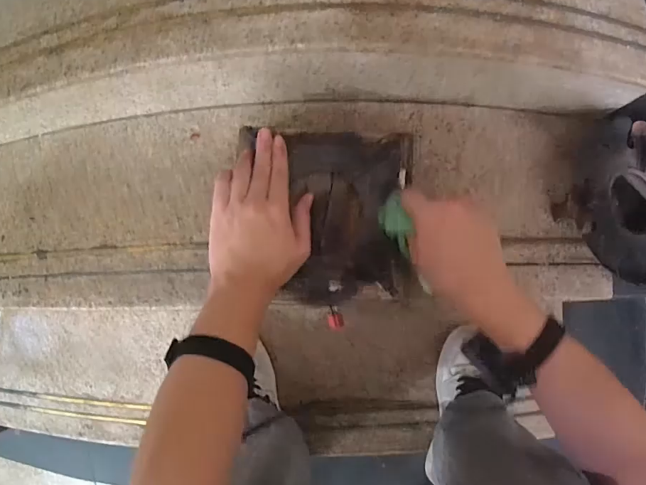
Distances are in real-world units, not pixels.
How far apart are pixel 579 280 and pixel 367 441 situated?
0.423 metres

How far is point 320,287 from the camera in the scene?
46.3 centimetres

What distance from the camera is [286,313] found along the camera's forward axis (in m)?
0.688

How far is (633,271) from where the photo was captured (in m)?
0.452

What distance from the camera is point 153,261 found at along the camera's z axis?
1.796 ft

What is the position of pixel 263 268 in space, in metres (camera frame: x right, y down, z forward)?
(-0.055, 0.023, 0.400)

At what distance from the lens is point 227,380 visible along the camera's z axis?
0.304 meters

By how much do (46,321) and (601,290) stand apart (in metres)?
0.959

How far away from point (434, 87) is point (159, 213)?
386 millimetres

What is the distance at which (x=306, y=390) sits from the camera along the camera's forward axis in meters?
0.675

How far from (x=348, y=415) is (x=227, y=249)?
0.403m

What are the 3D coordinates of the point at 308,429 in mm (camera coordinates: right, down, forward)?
(-31, 304, 673)

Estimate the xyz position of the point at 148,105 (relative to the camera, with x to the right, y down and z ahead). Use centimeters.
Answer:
(-24.4, -18.8, 54.6)

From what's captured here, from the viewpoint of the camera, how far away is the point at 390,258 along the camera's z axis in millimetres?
451

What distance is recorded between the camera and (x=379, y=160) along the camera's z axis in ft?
1.547

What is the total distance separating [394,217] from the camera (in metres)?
0.434

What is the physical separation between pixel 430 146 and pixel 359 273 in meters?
0.205
